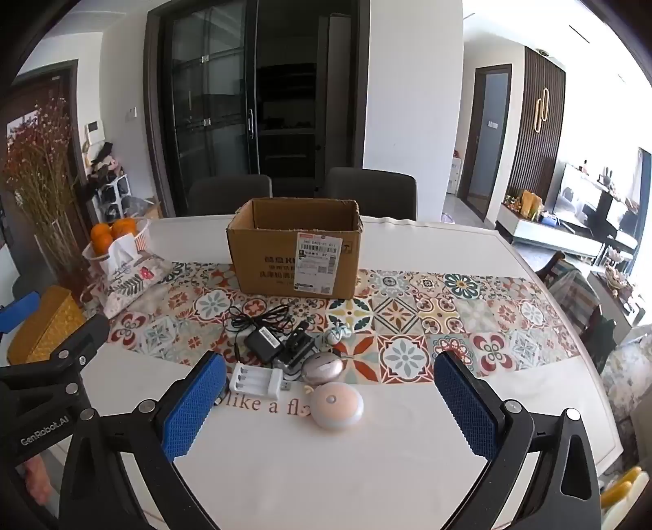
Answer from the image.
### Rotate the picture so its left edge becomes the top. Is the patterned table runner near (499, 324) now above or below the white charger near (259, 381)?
Below

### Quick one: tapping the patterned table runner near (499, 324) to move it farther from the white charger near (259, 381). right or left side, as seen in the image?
Left

